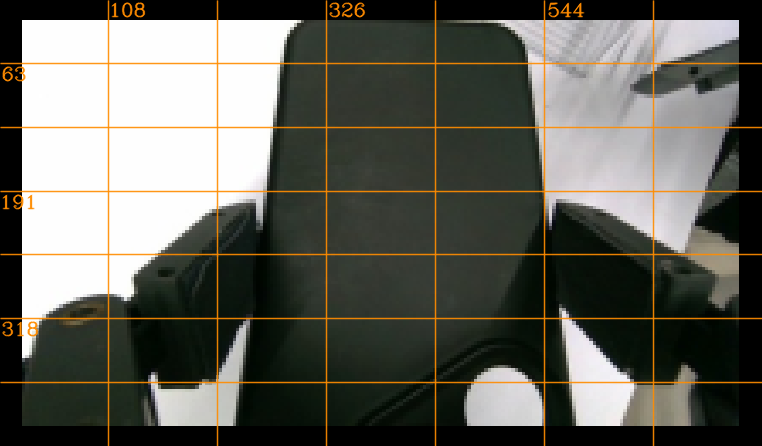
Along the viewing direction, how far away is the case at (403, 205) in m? 0.091 m
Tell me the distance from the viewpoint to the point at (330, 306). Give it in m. 0.083 m
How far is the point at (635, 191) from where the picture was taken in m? 0.252 m
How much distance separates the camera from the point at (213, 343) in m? 0.068 m
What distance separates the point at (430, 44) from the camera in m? 0.105 m
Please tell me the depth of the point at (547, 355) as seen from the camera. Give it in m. 0.082 m
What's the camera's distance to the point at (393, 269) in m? 0.086 m
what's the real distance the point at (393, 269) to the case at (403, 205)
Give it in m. 0.016 m
